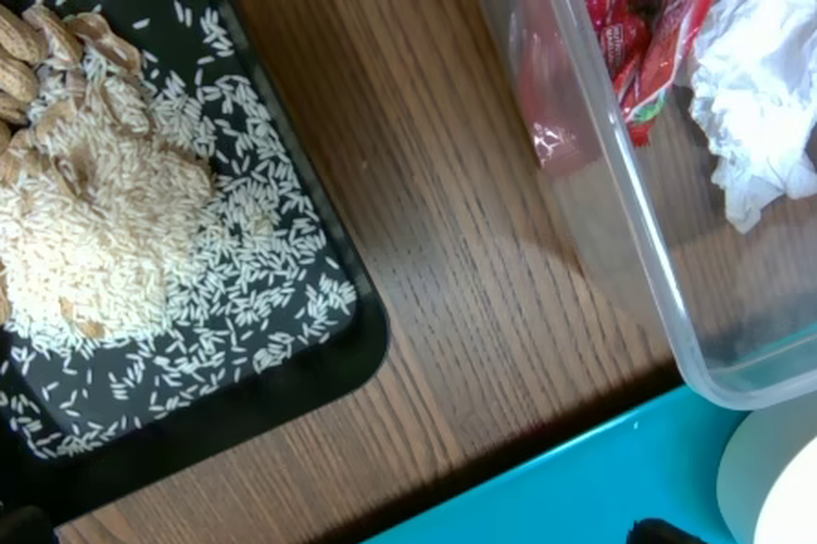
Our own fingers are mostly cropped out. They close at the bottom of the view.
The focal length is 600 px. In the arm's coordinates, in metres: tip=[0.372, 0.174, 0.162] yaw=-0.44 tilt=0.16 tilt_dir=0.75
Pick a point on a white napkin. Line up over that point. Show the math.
White napkin: at (770, 43)
Going straight down, the gripper lands at: (318, 293)
Offset right in the picture: about 0.155 m
Offset up in the picture: about 0.095 m
Picture right, in the arm's axes = (cos(yaw), sin(yaw)) = (cos(-0.44), sin(-0.44)) = (0.905, -0.426)
Picture up, in the arm's axes = (-sin(yaw), cos(yaw)) = (0.426, 0.905)
Move = offset right * picture right + offset up * picture up = 0.155 * (0.905, -0.426) + 0.095 * (0.426, 0.905) = (0.181, 0.020) m
Target = tip + move = (0.372, 0.174) + (0.181, 0.020) = (0.553, 0.194) m
Length of the move = sqrt(0.181^2 + 0.020^2) = 0.182 m
Lined up to begin with (within 0.02 m)? 0.182 >= 0.02, so no
